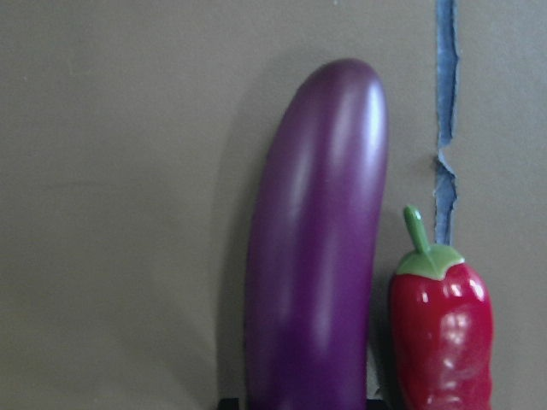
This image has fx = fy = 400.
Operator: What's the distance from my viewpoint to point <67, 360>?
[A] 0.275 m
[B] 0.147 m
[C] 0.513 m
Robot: [B] 0.147 m
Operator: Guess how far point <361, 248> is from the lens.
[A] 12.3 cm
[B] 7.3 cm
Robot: [A] 12.3 cm
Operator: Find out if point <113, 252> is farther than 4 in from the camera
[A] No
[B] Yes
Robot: [B] Yes
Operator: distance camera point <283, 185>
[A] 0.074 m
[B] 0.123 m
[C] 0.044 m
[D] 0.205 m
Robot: [B] 0.123 m
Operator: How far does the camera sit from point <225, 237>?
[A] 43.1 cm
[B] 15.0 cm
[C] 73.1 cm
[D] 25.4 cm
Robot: [B] 15.0 cm
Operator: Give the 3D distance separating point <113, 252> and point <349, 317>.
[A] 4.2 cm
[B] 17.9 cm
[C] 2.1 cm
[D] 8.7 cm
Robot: [D] 8.7 cm
